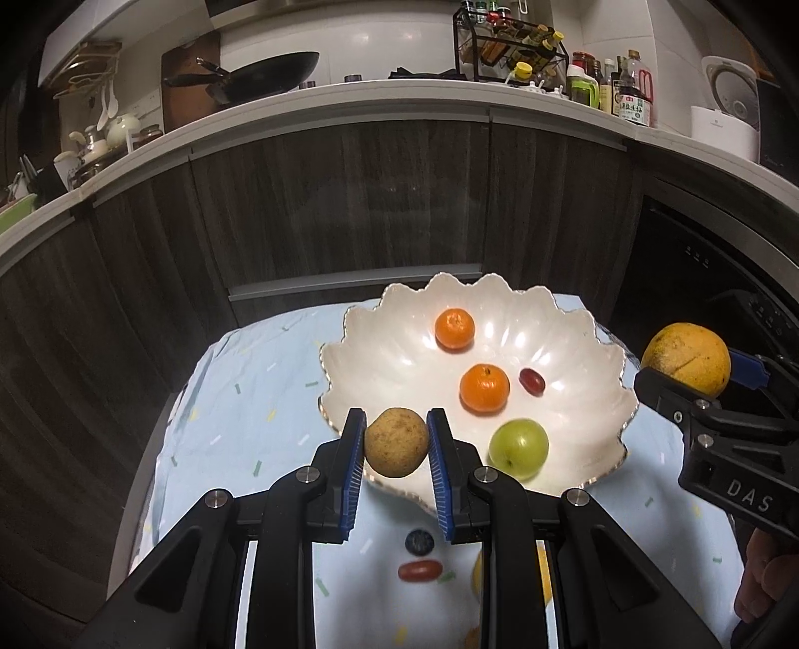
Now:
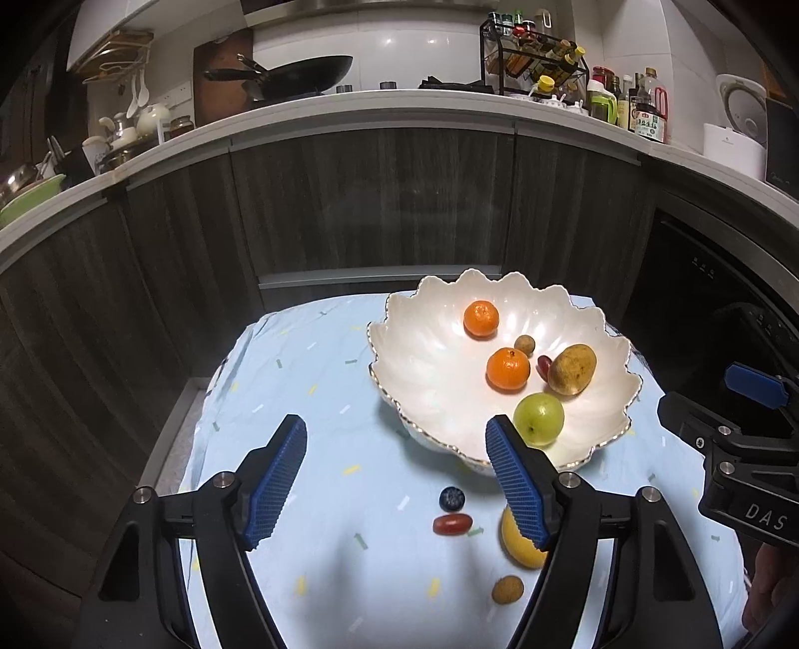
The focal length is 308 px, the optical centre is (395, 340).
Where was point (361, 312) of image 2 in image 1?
[325, 326]
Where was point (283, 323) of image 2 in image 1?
[245, 341]
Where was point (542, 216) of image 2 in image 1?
[523, 208]
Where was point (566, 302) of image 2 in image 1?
[550, 304]
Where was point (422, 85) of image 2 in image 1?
[390, 77]
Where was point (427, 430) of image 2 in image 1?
hidden
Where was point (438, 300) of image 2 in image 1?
[405, 310]
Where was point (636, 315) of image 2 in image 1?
[628, 308]
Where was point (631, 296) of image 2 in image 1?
[622, 289]
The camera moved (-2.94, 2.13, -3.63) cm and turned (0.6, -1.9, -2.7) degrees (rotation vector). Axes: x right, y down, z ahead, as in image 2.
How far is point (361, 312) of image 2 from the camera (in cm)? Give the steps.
Match in image 1: (325, 326)
Lens distortion: small
Without the rotation = (325, 326) rotated by (-0.6, 1.9, 2.7) degrees = (336, 326)
Parallax in x = 336 - 361 = -25 px
Pixels from centre = 336 - 395 = -59 px
Depth = (focal length * move right - pixels from centre * move ahead) / parallax = (308 * (-2.94) - (-59) * (-3.63)) / (-25) = (-905.52 - 214.17) / (-25) = -1119.69 / (-25) = 44.8 cm
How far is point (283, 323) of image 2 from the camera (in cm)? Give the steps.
Match in image 1: (245, 341)
Lens distortion: too large to triangulate
Depth ≈ 42.3 cm
